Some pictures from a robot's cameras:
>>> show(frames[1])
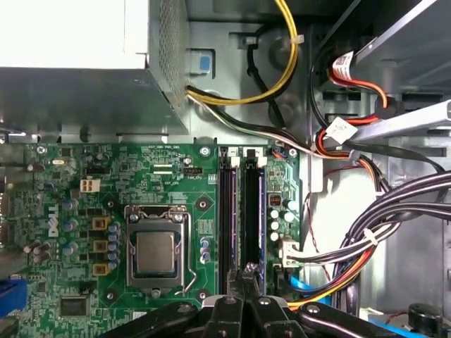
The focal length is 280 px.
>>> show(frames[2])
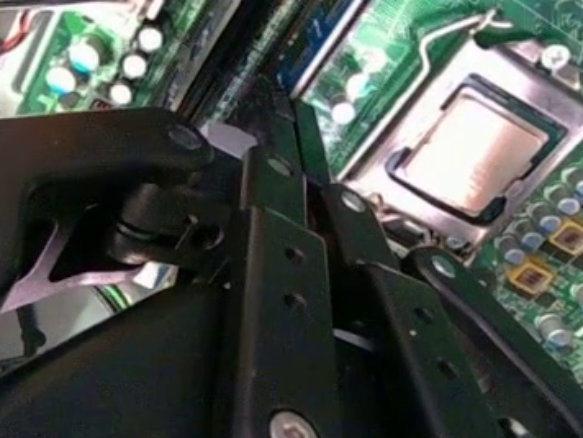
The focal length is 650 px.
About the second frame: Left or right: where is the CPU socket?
Right.
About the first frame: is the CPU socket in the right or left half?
Left.
